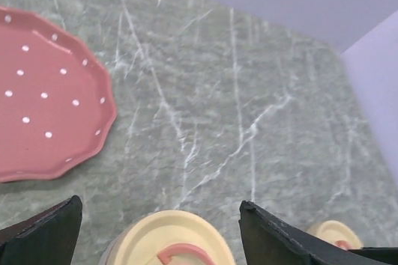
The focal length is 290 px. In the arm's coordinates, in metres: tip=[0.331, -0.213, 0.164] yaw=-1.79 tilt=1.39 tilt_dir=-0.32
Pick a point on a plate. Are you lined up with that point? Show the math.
Plate: at (8, 102)
Going straight down, the gripper lands at: (87, 257)
Gap right in the image ≈ -0.098 m
Gap up in the image ≈ 0.134 m
Image right, in the arm's axes = (cos(yaw), sin(yaw)) = (cos(-1.79), sin(-1.79)) = (-0.217, -0.976)
Image up, in the arm's axes = (-sin(yaw), cos(yaw)) = (0.976, -0.217)
Move = gap right × image right + gap up × image up = -0.098 × (-0.217, -0.976) + 0.134 × (0.976, -0.217) = (0.152, 0.067) m
Target = tip + move = (0.331, -0.213) + (0.152, 0.067) = (0.483, -0.146) m
Distance to move = √(0.152² + 0.067²) = 0.166 m
Lined up (within 0.02 m)? 0.166 ≥ 0.02, so no
